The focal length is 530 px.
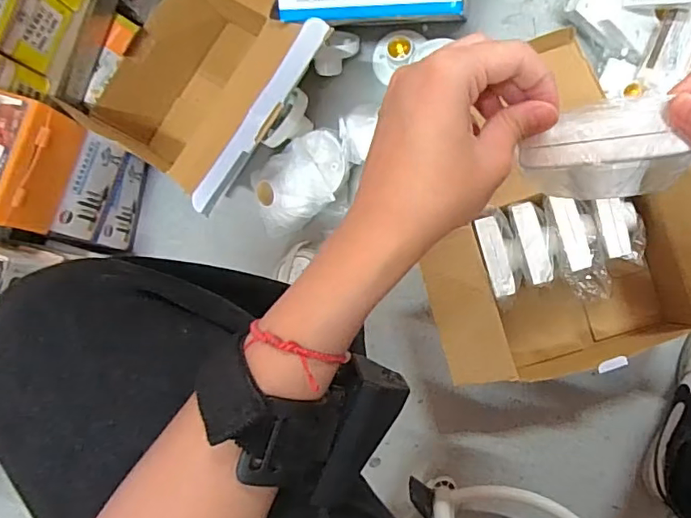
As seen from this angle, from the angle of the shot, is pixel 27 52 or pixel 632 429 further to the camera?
pixel 27 52

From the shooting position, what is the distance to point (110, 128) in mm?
680

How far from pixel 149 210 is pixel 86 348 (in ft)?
1.689

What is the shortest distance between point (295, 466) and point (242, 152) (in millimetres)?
318

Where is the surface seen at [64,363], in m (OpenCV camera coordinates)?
(-0.117, 0.045, 0.240)

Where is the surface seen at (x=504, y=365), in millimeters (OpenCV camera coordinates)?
(164, 109, 517)

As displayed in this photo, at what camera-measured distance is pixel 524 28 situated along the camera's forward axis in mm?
635

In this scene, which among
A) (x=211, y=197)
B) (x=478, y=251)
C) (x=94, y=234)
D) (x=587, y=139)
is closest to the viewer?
(x=587, y=139)

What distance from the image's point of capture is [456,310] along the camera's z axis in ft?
1.735

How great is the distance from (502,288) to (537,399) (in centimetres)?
16.1

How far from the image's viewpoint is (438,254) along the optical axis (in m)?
0.534

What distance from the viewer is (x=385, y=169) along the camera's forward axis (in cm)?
21.2

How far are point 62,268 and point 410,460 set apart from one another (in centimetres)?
45.5

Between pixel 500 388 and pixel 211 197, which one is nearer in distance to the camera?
pixel 211 197

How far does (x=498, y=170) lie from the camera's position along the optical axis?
0.219 m

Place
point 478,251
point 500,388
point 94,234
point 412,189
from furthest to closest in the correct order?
1. point 94,234
2. point 500,388
3. point 478,251
4. point 412,189

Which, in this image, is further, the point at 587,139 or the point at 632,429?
the point at 632,429

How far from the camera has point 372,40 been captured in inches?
25.91

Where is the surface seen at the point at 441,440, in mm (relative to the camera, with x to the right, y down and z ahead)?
(116, 215, 604)

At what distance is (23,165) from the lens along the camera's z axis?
1.767 ft

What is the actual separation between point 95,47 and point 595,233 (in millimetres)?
632

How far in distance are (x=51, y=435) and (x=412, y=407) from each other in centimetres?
44.7

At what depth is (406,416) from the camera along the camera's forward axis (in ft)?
2.050
